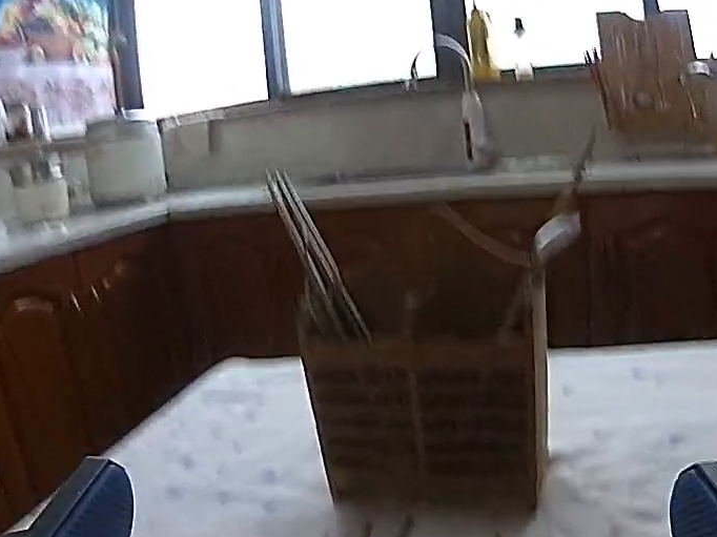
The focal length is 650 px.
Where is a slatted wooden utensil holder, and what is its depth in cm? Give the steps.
Location: (433, 410)
Opposite edges: (306, 378), (546, 378)
Apparent span = 546 - 306 = 240 px
True span ≈ 14.9 cm
Depth = focal length * true span / apparent span = 650 * 14.9 / 240 = 40.4 cm
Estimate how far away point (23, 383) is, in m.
1.175
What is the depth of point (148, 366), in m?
1.565
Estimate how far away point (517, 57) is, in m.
1.869
